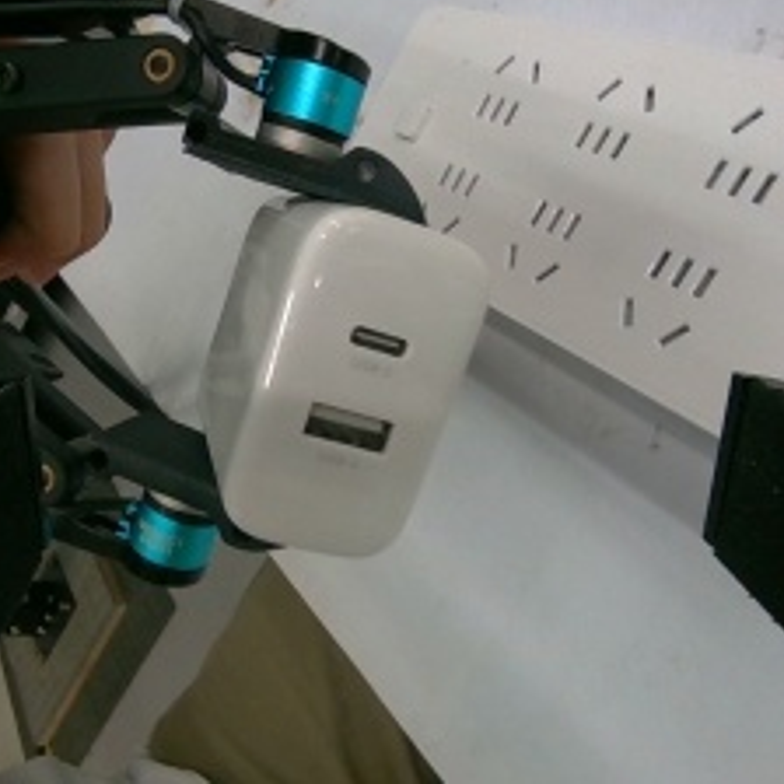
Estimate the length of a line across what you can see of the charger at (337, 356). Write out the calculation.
Real span: about 4.7 cm
Edge pixels: (272, 540), (388, 214)
Span in the image = sqrt((388 - 272)^2 + (540 - 214)^2) = 346 px
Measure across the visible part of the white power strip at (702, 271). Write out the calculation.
Real span: about 9.3 cm
Edge pixels: (679, 415), (737, 56)
Span in the image = sqrt((737 - 679)^2 + (415 - 56)^2) = 364 px
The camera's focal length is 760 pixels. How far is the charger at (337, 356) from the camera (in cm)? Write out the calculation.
Depth = focal length * real span / span in the image = 760 * 4.7 / 346 = 10.3 cm
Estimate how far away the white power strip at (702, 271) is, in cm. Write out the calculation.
Depth = focal length * real span / span in the image = 760 * 9.3 / 364 = 19.4 cm
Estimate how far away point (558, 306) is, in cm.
21.1
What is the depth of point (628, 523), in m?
0.210
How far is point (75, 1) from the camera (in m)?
0.124
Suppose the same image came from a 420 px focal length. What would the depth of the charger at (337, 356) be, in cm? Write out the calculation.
Depth = focal length * real span / span in the image = 420 * 4.7 / 346 = 5.7 cm
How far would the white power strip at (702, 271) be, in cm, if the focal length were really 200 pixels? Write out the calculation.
Depth = focal length * real span / span in the image = 200 * 9.3 / 364 = 5.1 cm
